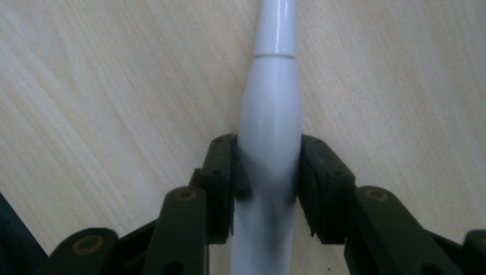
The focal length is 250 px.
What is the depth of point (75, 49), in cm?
10.6
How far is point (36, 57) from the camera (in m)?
0.107
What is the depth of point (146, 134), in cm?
11.2
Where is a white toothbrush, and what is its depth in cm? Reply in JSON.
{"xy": [269, 103], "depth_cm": 7.9}
